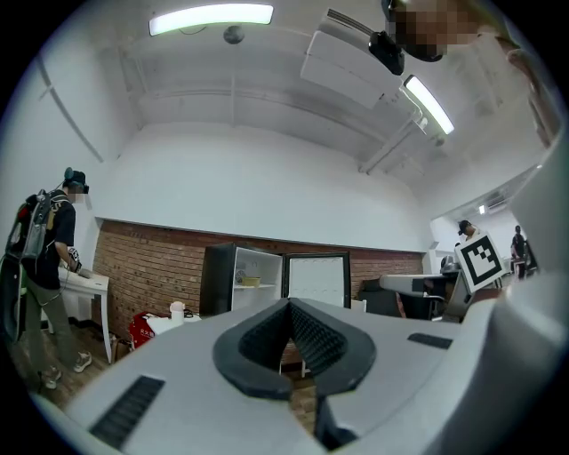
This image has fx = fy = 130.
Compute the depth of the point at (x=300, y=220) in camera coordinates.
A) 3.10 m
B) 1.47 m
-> B
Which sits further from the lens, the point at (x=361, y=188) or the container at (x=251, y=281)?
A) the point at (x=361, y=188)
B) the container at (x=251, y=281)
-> A
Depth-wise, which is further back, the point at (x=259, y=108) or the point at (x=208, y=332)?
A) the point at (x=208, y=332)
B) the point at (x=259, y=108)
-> B
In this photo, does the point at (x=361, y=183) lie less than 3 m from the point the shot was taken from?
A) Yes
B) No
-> A
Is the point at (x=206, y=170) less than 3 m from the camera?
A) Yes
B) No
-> A
